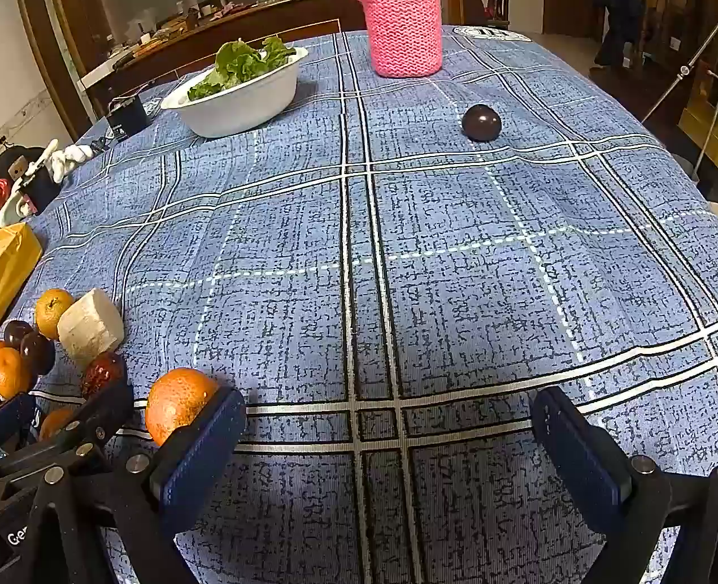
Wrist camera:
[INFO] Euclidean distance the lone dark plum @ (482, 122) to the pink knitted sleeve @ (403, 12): 6.4 in
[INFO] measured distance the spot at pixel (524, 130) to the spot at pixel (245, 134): 8.5 in
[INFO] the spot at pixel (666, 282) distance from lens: 4.5 in
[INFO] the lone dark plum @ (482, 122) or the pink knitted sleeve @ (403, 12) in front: the lone dark plum
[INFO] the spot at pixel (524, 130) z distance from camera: 8.4 in
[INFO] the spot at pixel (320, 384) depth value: 5.0 in
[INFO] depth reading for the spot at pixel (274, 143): 9.7 in
